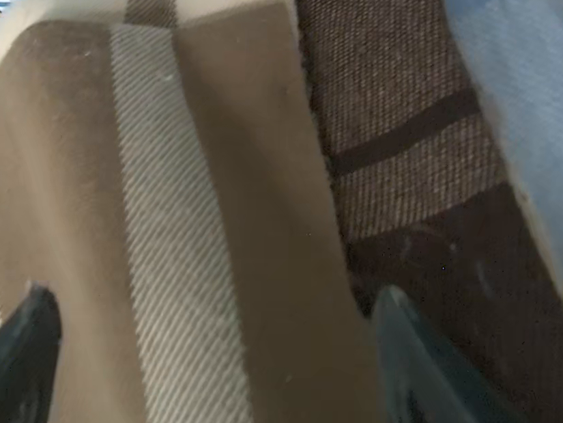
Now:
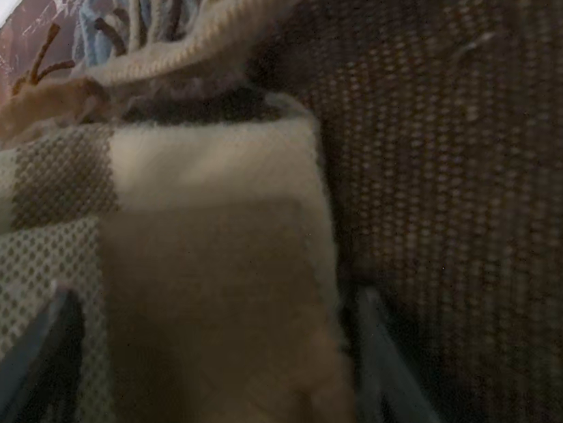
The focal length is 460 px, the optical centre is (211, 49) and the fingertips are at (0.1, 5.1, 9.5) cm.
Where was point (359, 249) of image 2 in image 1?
[310, 26]
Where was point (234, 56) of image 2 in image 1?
out of view
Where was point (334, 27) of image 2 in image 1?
out of view
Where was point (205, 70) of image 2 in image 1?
out of view
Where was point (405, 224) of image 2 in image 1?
[330, 10]
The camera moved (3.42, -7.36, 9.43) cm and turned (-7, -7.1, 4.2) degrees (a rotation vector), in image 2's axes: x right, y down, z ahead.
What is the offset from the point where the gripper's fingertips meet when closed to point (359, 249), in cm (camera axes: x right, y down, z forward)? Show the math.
Match in image 1: (310, 26)
Lens distortion: small
Without the rotation = (310, 26) rotated by (7, 7.1, -4.2) degrees = (369, -43)
Parallax in y = -43 - 249 = -292 px
Pixels from centre = -43 - 49 = -92 px
Depth = (focal length * move down - pixels from centre * move ahead) / parallax = (460 * (-7.36) - (-92) * 9.43) / (-292) = (-3385.6 - (-867.56)) / (-292) = -2518.04 / (-292) = 8.6 cm
Right of the camera: about 2.8 cm
Down from the camera: about 3.5 cm
Offset = (right, down, depth) - fingertips = (2.8, 3.5, 8.6) - (0.1, 5.1, 9.5) = (2.7, -1.6, -0.9) cm
Would the fingertips close on that exact spot? no
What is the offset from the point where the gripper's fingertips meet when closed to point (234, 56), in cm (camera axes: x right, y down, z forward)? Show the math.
Match in image 1: out of view, so can't triangulate
Depth by eye: about 11.0 cm
Right of the camera = (x - centre x) * depth / focal length = (234 - 211) * 11.0 / 460 = 0.6 cm
Down from the camera = (y - centre y) * depth / focal length = (56 - 49) * 11.0 / 460 = 0.2 cm
Offset = (right, down, depth) - fingertips = (0.6, 0.2, 11.0) - (0.1, 5.1, 9.5) = (0.5, -4.9, 1.5) cm
Would the fingertips close on that exact spot? no
